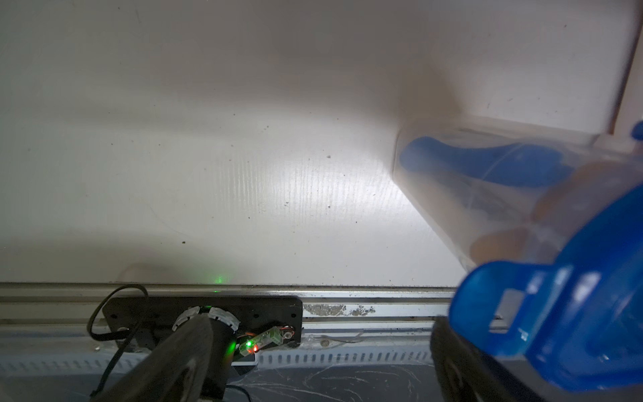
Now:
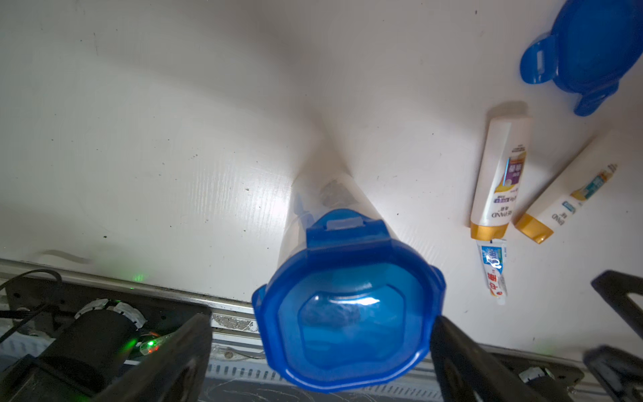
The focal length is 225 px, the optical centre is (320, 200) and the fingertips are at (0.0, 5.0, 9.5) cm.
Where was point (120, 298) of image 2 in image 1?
[210, 303]
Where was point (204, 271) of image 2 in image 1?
[289, 261]
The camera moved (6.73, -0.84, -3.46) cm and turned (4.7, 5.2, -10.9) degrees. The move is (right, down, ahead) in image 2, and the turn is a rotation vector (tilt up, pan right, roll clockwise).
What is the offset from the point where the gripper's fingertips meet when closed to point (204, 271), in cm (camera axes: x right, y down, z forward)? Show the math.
In image 1: (289, 261)
Lens distortion: small
Without the rotation = (289, 261) rotated by (-4.7, -5.2, 10.9) degrees = (254, 273)
Parallax in x = 254 - 204 = 50 px
Pixels from centre = 254 - 320 = -66 px
Depth = (focal length * move right - pixels from centre * move ahead) / parallax = (225 * 6.73 - (-66) * (-3.46)) / 50 = (1514.25 - 228.36) / 50 = 1285.89 / 50 = 25.7 cm
Right of the camera: about -13.3 cm
Down from the camera: about 7.6 cm
Offset = (right, down, depth) - fingertips = (-13.3, 7.6, 25.7) - (0.0, 5.0, 9.5) = (-13.3, 2.6, 16.2) cm
Would closing now pinch that exact spot? no
